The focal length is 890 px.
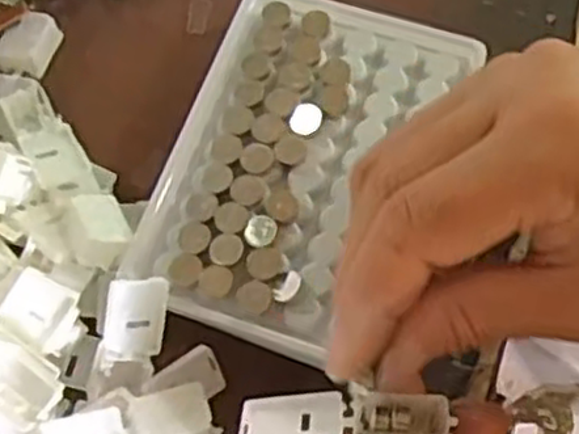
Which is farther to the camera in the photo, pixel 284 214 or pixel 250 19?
pixel 250 19

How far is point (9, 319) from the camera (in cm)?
29.7

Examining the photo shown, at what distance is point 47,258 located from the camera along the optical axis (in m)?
0.31

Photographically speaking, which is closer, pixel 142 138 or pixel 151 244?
pixel 151 244

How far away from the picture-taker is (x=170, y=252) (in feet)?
1.00

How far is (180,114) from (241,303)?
0.10 m

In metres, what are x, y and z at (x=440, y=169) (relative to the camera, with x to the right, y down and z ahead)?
(0.036, -0.011, 0.209)

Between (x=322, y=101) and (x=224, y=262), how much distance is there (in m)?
0.07

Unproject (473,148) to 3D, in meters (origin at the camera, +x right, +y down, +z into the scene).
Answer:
(0.043, -0.016, 0.206)

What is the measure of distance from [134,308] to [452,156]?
0.13 meters

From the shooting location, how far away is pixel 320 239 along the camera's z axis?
305mm

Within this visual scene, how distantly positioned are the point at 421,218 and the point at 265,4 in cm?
16.4

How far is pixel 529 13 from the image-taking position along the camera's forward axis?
0.37m

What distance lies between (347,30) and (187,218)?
95mm

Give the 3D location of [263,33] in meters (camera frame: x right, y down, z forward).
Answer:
(-0.009, -0.068, 0.335)

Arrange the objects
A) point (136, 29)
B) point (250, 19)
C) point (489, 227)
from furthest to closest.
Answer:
1. point (136, 29)
2. point (250, 19)
3. point (489, 227)

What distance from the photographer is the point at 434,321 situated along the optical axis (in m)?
0.22

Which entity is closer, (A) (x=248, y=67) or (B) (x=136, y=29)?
(A) (x=248, y=67)

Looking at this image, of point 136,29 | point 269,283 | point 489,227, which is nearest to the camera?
point 489,227

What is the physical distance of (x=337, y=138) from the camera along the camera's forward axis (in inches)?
12.57

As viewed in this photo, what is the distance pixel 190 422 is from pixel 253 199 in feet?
0.26

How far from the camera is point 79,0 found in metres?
0.39

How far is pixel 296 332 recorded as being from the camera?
0.966ft
